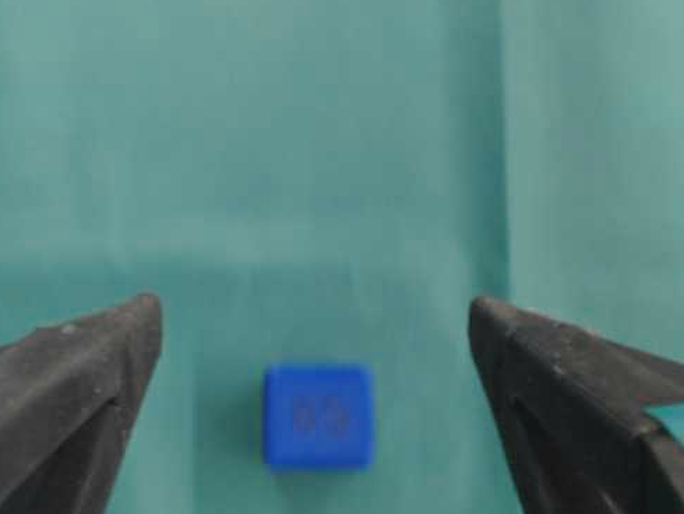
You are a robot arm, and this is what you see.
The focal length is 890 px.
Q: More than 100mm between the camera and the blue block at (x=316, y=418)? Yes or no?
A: yes
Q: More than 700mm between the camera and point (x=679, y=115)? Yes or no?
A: no
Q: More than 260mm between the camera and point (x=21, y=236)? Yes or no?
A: yes
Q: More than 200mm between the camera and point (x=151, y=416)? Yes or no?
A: yes
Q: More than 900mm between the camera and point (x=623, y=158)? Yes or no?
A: no
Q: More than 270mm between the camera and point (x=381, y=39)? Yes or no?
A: yes
